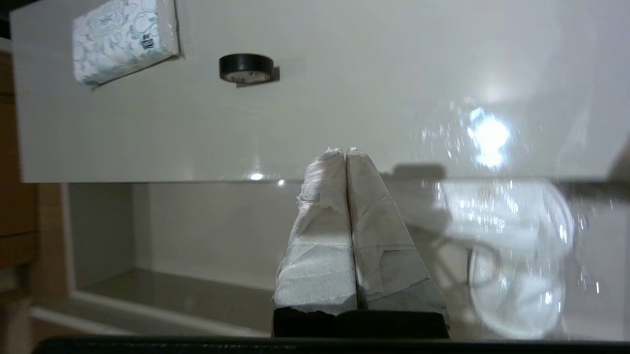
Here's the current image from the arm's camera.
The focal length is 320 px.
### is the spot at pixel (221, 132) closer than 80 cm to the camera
Yes.

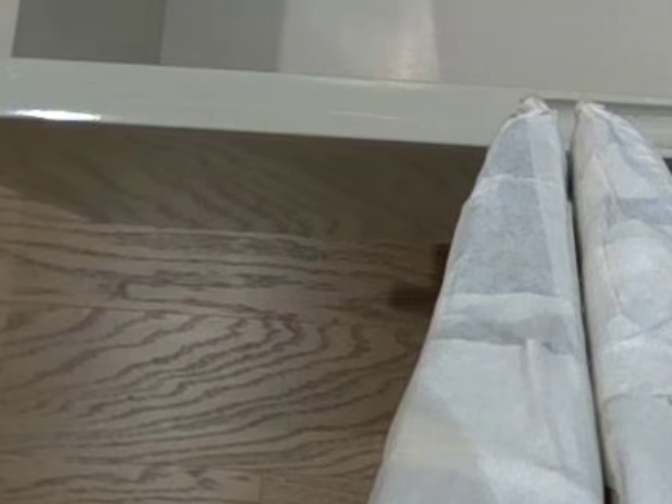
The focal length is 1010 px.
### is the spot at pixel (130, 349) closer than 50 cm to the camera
No.

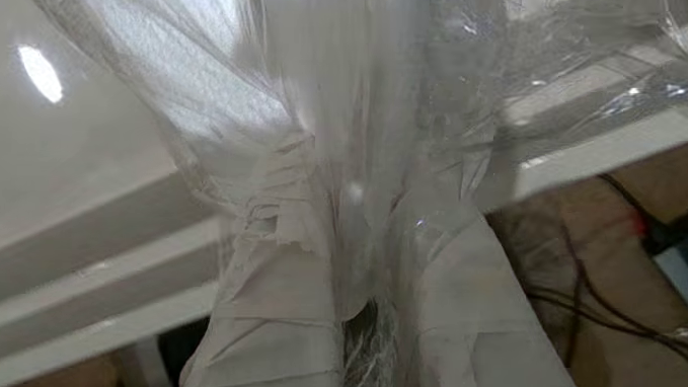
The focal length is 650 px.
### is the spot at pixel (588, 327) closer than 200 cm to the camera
Yes.

